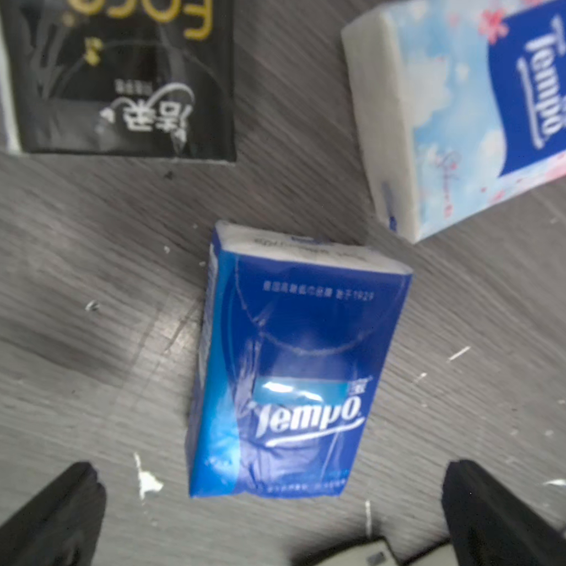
- Turn this photo 90° to the right: does the floral packet at (517, 100) end up below or above the black packet at (122, 53)?
- Below.
- In a mirrored, selfie-style preview of this shot, which way from the black packet at (122, 53) is the floral packet at (517, 100): right or left?
- Left.
